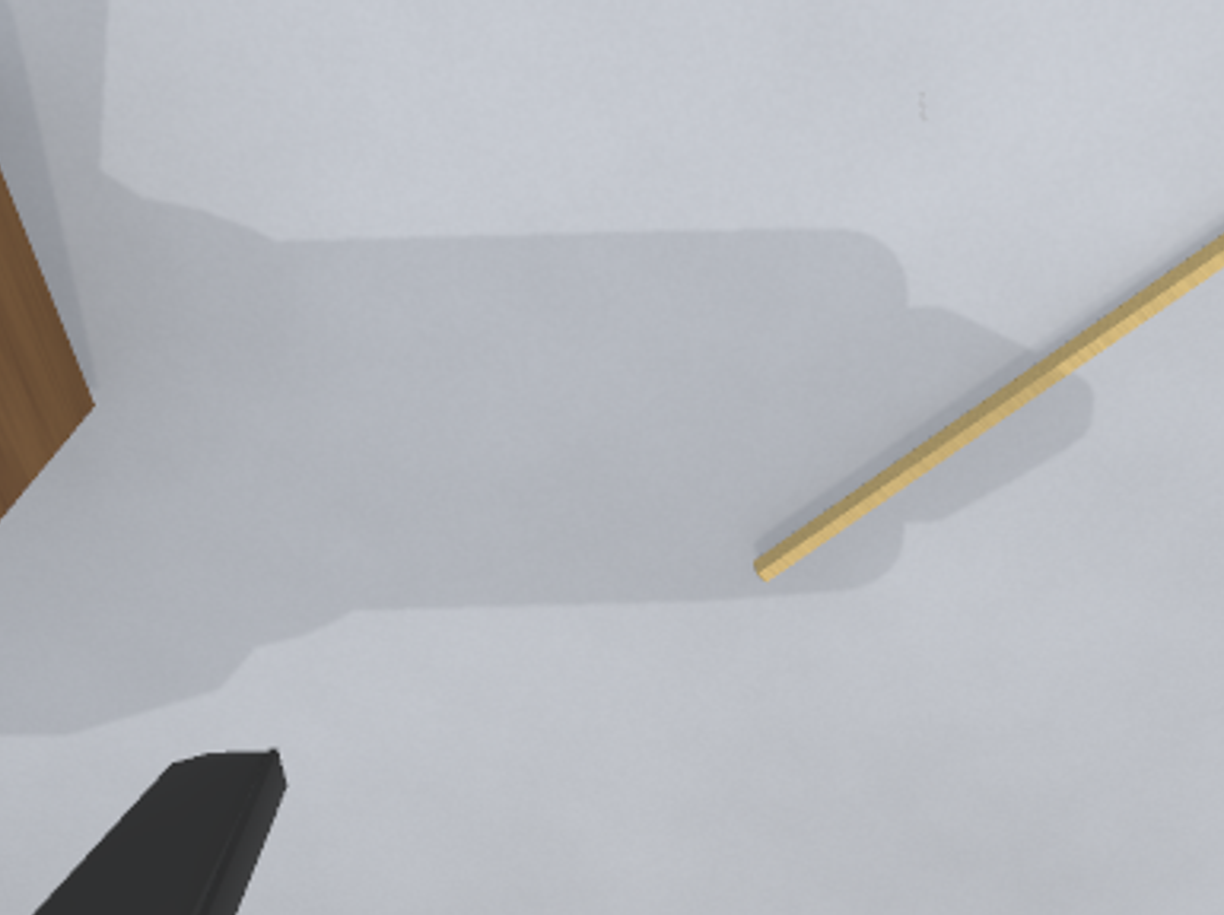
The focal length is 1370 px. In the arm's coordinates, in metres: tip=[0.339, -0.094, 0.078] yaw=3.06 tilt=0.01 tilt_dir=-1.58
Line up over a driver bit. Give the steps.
Driver bit: pixel (1034, 379)
Going straight down, the gripper lands at: (787, 416)
Offset right in the image ≈ 0.028 m
Offset up in the image ≈ 0.006 m
Image right, in the arm's axes = (cos(yaw), sin(yaw)) = (cos(3.06), sin(3.06)) = (-0.997, 0.082)
Image up, in the arm's axes = (-sin(yaw), cos(yaw)) = (-0.082, -0.997)
Move = offset right × image right + offset up × image up = 0.028 × (-0.997, 0.082) + 0.006 × (-0.082, -0.997) = (-0.028, -0.004) m
Target = tip + move = (0.339, -0.094) + (-0.028, -0.004) = (0.311, -0.098) m
Distance to move = √((-0.028)² + (-0.004)²) = 0.028 m
Already lined up (within 0.02 m)? 0.028 ≥ 0.02, so no
